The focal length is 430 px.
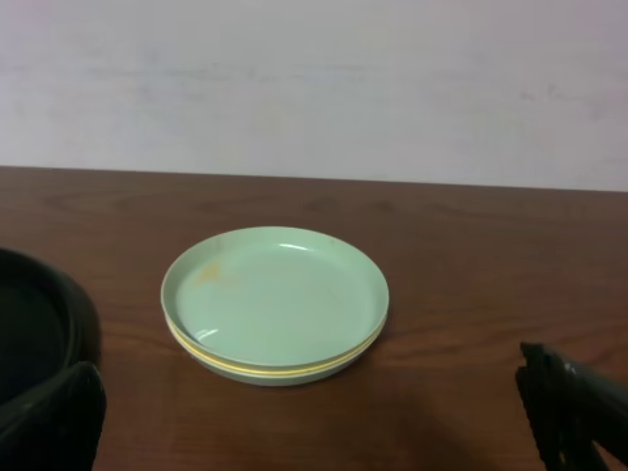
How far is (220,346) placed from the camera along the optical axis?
0.315 metres

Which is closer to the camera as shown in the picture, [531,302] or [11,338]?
[11,338]

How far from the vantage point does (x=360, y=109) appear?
1.831 feet

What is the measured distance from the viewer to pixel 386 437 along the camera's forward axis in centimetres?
26.7

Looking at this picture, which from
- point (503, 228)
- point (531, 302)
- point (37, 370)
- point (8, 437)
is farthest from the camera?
point (503, 228)

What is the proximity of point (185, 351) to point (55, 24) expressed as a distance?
1.495ft

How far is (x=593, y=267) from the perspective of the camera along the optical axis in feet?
1.459

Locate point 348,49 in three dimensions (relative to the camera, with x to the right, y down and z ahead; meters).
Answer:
(0.042, -0.229, 0.520)

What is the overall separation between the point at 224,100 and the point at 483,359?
433mm

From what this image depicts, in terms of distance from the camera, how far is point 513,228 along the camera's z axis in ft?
1.666

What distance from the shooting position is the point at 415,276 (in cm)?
41.4

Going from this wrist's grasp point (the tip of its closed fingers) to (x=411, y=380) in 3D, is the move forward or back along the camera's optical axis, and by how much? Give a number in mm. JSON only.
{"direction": "forward", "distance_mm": 212}

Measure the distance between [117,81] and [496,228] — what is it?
20.15 inches

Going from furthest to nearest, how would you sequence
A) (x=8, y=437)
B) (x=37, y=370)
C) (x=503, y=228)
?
(x=503, y=228), (x=37, y=370), (x=8, y=437)

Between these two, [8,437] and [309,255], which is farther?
[309,255]

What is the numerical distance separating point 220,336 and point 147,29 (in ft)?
1.327

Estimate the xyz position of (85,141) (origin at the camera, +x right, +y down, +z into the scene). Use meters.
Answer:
(-0.323, -0.133, 0.587)

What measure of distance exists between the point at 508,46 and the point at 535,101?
0.272 ft

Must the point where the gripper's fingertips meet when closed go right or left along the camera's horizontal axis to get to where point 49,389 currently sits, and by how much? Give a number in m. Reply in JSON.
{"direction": "left", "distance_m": 0.046}

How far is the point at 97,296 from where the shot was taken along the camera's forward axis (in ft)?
1.198

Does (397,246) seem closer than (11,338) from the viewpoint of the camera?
No

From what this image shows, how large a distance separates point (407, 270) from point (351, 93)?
0.254 metres

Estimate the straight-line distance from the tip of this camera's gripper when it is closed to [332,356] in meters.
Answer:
0.200

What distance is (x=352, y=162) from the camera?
598 millimetres

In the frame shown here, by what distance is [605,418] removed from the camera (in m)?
0.071

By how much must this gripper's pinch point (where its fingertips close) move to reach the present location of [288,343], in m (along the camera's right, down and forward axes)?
(-0.016, 0.047, 0.225)

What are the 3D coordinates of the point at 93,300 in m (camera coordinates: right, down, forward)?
(-0.192, 0.056, 0.362)
